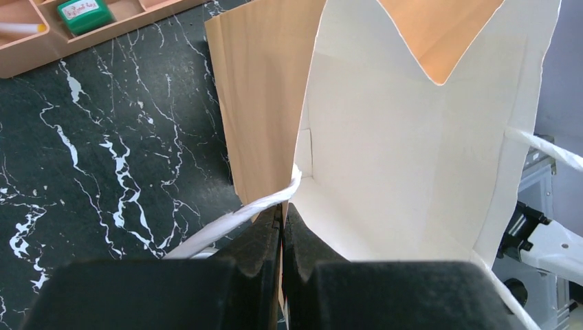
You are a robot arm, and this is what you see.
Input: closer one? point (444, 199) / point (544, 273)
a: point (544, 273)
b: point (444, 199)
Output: b
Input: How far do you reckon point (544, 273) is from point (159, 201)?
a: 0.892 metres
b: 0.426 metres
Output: a
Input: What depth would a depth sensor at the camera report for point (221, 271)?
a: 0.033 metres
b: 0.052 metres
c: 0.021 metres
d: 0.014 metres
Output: a
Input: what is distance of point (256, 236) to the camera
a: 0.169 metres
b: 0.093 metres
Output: b
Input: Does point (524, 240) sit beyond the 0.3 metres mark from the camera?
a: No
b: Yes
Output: b
